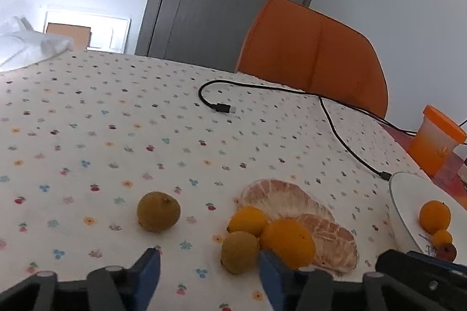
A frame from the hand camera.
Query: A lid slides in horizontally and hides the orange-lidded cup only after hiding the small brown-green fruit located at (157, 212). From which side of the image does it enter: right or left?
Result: Left
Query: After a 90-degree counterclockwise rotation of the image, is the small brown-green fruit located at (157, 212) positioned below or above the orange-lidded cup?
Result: Below
